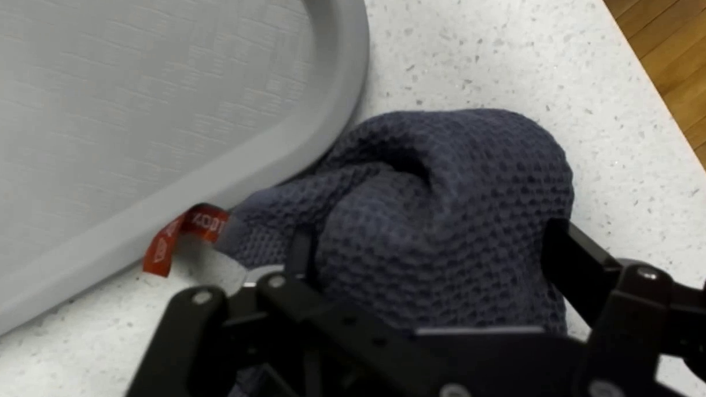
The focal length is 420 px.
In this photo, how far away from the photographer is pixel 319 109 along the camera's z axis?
16.5 cm

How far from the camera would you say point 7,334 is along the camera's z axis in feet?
0.64

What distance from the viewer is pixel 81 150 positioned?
17.5 cm

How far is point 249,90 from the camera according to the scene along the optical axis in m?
0.17

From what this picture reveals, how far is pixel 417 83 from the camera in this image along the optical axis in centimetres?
17.9

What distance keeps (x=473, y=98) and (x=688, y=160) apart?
107mm

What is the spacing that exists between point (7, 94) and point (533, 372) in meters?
0.21

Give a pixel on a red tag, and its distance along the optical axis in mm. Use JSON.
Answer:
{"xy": [204, 221], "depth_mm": 169}

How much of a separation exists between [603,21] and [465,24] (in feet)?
0.19

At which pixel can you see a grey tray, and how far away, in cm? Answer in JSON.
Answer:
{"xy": [150, 102], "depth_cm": 17.2}

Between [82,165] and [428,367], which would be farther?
[82,165]

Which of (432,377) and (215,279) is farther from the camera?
(215,279)

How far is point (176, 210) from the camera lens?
0.17 metres

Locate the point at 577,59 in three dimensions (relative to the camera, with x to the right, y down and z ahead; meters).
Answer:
(0.096, -0.060, 0.181)

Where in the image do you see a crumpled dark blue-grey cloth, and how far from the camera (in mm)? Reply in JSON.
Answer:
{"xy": [485, 177], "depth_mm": 136}

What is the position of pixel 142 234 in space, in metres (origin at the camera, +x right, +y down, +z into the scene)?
(-0.085, 0.014, 0.170)

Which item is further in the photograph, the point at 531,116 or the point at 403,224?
the point at 531,116

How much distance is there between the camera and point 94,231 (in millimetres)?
182

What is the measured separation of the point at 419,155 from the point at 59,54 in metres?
0.15

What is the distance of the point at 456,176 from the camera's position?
0.430 feet
